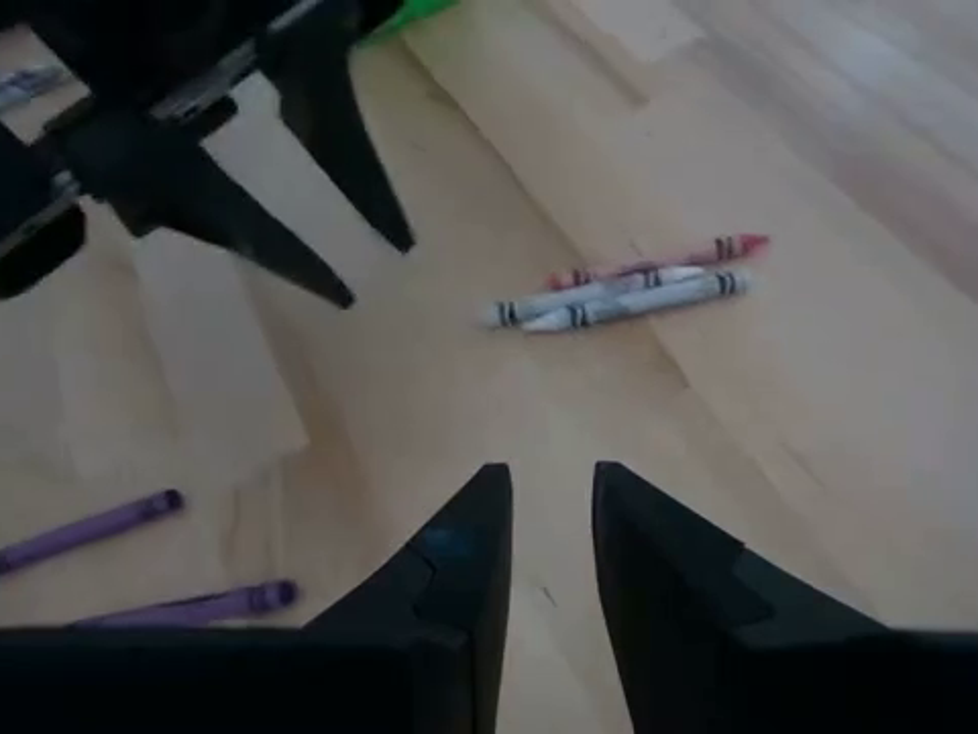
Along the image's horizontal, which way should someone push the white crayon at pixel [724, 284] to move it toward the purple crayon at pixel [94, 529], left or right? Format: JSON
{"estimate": "left"}
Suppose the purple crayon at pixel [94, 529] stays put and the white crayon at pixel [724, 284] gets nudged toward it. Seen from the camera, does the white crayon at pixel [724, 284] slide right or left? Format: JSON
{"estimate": "left"}
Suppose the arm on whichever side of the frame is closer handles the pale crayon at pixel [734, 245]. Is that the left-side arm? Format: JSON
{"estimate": "no"}
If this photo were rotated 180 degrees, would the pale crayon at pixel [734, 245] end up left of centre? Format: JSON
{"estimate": "yes"}
